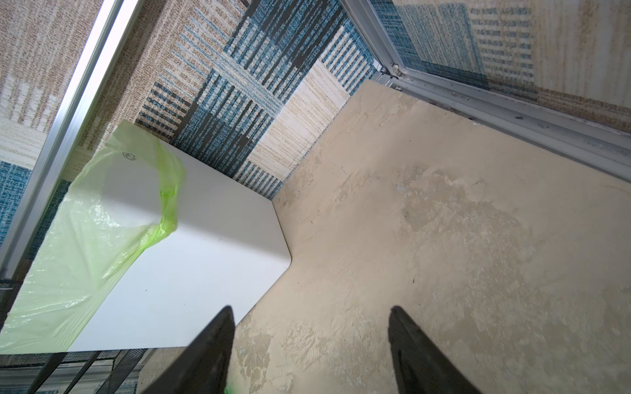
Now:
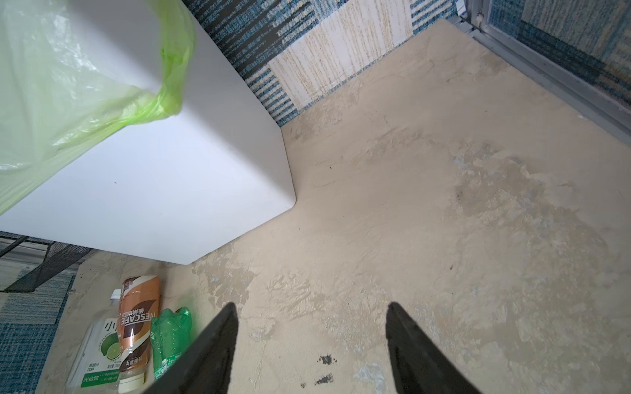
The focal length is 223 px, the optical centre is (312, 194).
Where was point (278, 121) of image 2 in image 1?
[269, 196]
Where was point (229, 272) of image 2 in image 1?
[252, 340]
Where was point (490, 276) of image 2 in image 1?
[444, 279]
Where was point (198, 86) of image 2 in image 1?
[188, 204]
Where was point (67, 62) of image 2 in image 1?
[104, 227]
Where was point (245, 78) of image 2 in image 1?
[232, 175]
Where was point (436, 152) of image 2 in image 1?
[383, 185]
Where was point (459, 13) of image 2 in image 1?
[378, 69]
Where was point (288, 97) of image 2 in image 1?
[271, 174]
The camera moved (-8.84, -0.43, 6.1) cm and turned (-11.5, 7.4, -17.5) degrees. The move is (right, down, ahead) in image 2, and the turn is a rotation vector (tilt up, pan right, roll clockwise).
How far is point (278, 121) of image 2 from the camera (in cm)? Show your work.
Same point in image 1: (269, 196)
Lens distortion: small
With the camera's turn undone = (269, 196) rotated by (11.5, -7.4, 17.5) degrees = (246, 132)
Shift in x = 246 - 278 = -32 px
Pixels from centre = 246 - 312 = -66 px
Depth = (focal length · move right - pixels from centre · move ahead) / shift = (223 · (-8.84) - (-66) · 6.1) / (-32) = (-1971.32 - (-402.6)) / (-32) = -1568.72 / (-32) = 49.0 cm
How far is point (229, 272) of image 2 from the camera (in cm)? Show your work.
Same point in image 1: (252, 340)
Lens distortion: small, but non-square pixels can throw off triangulation
Depth ≈ 37.9 cm
